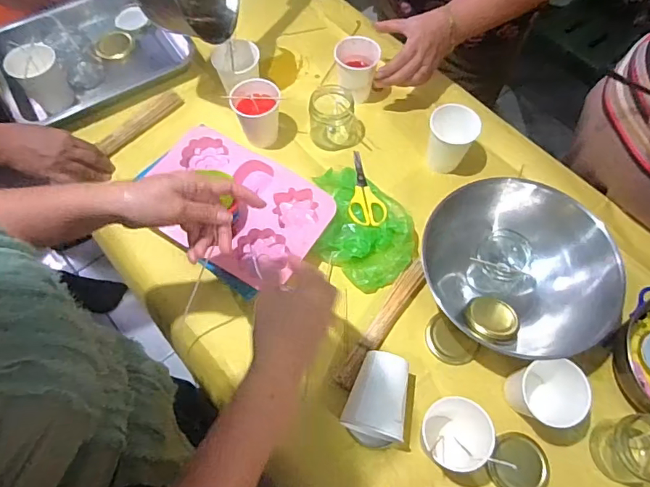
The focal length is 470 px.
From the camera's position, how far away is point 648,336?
60.3 centimetres

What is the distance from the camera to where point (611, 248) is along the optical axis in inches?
21.94

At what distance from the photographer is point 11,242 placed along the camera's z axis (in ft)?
1.15

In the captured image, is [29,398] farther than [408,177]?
No

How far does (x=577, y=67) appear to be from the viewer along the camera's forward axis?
1243 millimetres

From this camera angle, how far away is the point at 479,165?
730 millimetres

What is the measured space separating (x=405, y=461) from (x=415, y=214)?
32.8cm

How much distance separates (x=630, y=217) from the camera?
2.209 ft

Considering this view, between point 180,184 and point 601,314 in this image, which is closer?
point 180,184

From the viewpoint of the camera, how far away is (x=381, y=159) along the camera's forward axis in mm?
738

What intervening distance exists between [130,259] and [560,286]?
598 millimetres

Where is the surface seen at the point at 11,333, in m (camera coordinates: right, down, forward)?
(-0.189, 0.054, 0.287)

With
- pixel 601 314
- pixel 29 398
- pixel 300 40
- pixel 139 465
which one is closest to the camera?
pixel 29 398

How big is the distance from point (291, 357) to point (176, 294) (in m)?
0.31

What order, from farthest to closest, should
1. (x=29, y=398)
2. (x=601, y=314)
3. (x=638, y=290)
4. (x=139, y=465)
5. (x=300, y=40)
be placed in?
(x=300, y=40)
(x=638, y=290)
(x=601, y=314)
(x=139, y=465)
(x=29, y=398)

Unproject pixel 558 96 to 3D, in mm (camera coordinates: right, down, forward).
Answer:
(678, -429, 1354)

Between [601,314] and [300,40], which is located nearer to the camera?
[601,314]

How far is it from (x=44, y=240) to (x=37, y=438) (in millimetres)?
216

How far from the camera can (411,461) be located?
55.3cm

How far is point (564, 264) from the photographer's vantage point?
1.992 feet

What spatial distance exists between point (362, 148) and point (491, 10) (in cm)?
27.4

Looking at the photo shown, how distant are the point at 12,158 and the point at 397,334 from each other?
564 mm

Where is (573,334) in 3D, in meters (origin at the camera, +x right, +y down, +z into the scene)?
(0.318, 0.116, 0.596)
